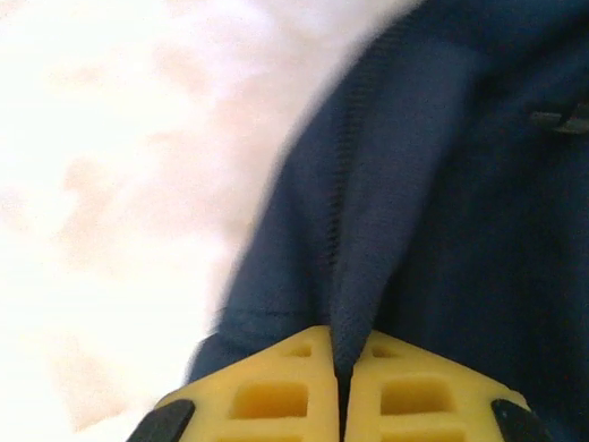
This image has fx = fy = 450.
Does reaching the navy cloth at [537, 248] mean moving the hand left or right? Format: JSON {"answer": "right"}
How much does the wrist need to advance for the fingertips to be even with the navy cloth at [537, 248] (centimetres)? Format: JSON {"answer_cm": 4.9}
